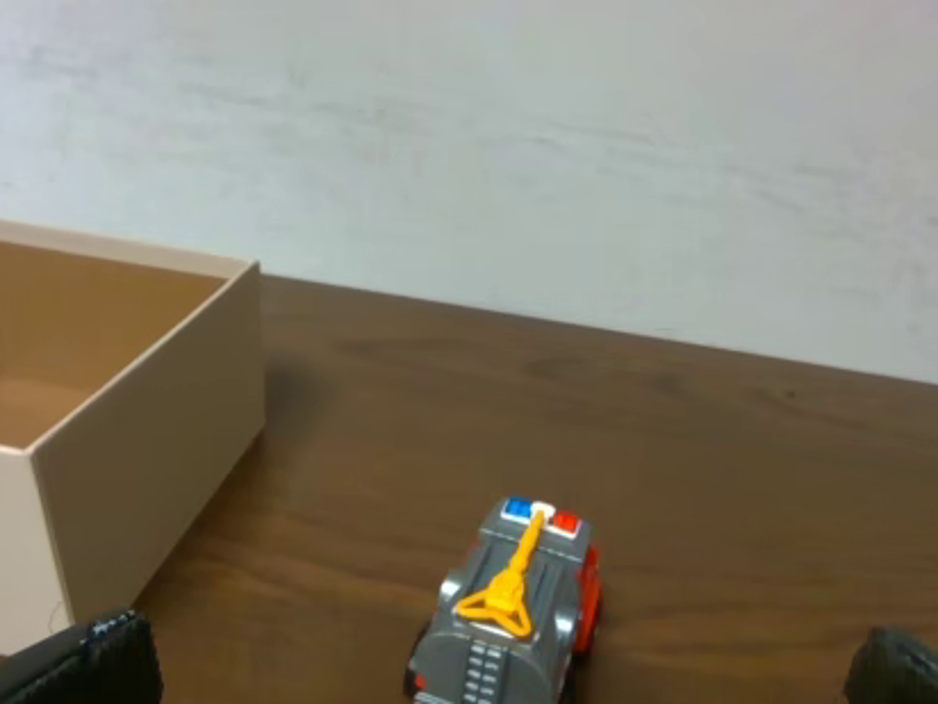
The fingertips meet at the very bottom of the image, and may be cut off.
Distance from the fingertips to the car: 15 centimetres.
